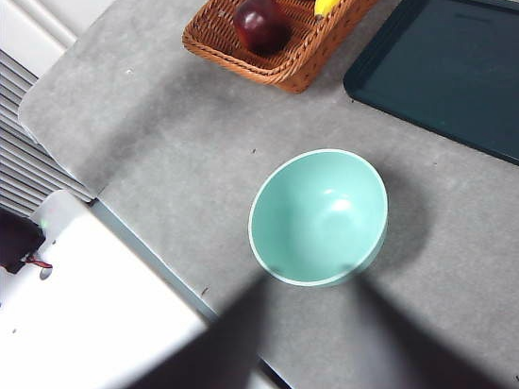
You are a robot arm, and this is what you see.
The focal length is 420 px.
How much distance separates the camera from the teal bowl at (318, 217) (centimetres)? Answer in JSON.
Answer: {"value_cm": 39.1}
Find the left/right offset of the teal bowl at (318, 217) relative to the tips of the gripper. [centimetres] Answer in JSON. Use signs: + is right.
Answer: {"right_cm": 0.9}
